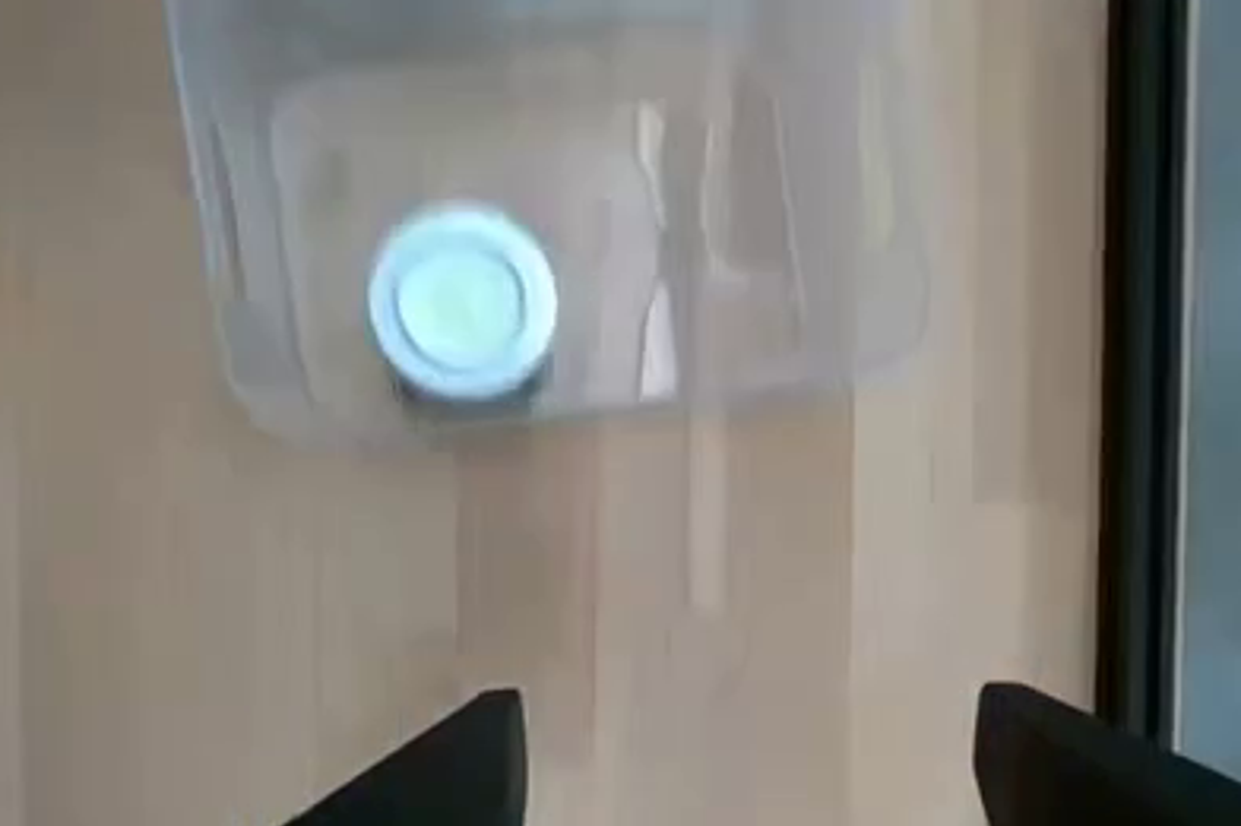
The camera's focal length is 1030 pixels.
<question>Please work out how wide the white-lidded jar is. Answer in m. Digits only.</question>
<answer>0.046</answer>
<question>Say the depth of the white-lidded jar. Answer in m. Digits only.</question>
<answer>0.248</answer>
